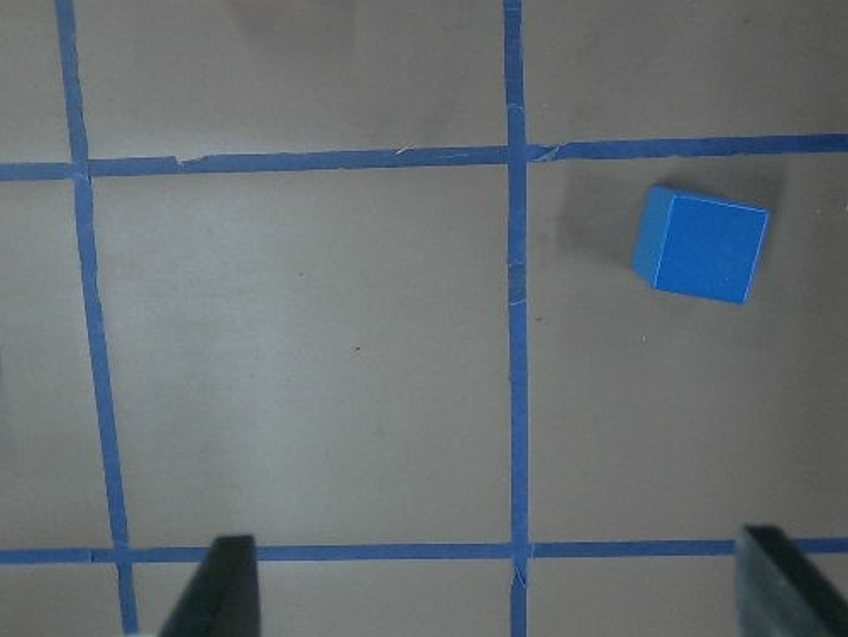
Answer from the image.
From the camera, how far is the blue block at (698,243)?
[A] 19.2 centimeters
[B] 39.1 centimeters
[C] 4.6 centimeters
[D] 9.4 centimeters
B

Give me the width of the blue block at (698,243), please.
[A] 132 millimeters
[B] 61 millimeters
B

